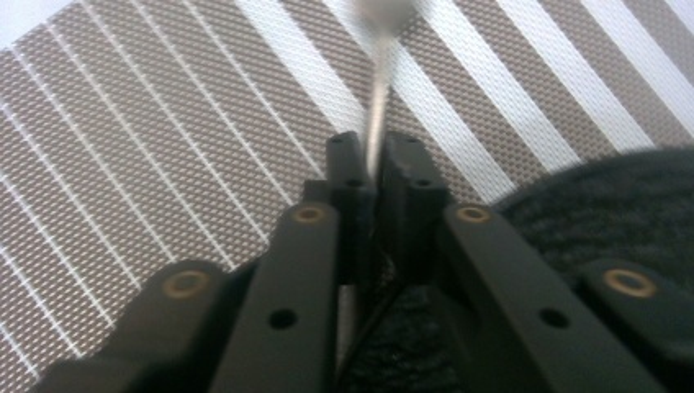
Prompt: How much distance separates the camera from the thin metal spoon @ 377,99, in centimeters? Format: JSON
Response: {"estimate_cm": 10.8}

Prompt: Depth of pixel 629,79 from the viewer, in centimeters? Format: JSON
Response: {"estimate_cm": 11.2}

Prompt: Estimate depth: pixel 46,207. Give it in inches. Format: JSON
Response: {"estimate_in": 4.0}

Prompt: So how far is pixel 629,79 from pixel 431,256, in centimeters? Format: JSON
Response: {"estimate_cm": 9.3}

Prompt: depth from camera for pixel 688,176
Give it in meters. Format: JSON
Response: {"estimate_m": 0.088}

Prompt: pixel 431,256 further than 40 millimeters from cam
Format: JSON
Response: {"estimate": true}

